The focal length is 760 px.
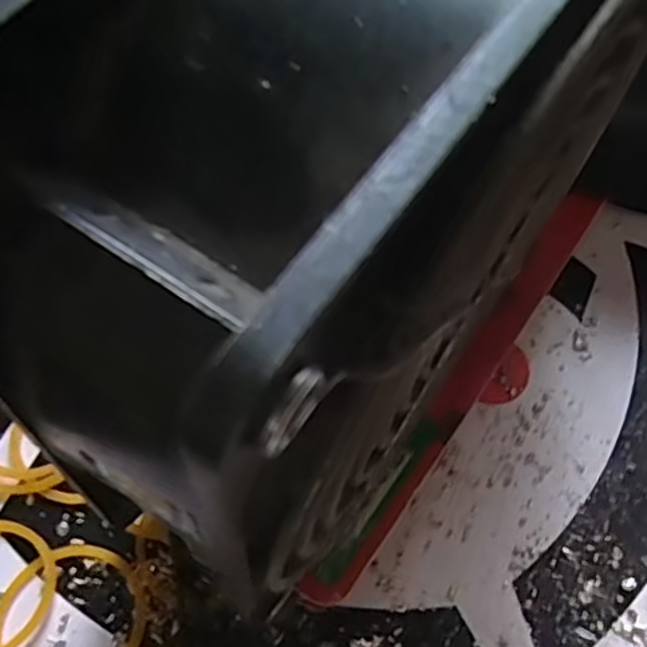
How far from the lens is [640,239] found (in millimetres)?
204

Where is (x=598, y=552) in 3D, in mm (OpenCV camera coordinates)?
(61, 51, 163)

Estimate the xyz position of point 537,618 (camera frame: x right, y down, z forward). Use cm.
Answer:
(4.5, 6.3, 15.6)

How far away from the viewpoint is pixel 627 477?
0.172 metres

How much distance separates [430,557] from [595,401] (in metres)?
0.056

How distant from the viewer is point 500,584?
16.0 centimetres

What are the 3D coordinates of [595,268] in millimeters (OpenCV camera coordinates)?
(72, -15, 200)

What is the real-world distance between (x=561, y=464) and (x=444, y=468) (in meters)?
0.028

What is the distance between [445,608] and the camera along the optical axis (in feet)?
0.517

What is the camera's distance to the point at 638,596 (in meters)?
0.158

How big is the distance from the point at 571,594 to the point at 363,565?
45 millimetres

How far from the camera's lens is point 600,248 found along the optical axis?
7.98 inches

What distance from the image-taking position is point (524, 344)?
19.1 centimetres

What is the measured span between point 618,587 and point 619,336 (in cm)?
6.3

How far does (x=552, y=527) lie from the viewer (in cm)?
16.6

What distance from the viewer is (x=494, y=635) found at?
15.5 centimetres

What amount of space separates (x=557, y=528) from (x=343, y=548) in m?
0.049

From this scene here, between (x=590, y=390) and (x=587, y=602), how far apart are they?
50 mm
